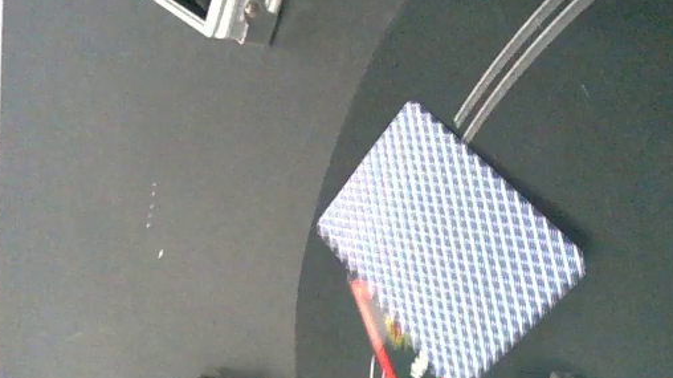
To grasp the blue diamond-backed playing card, what opening width is needed?
Options: 8.8 centimetres | 4.2 centimetres | 18.2 centimetres | 37.7 centimetres
Answer:
8.8 centimetres
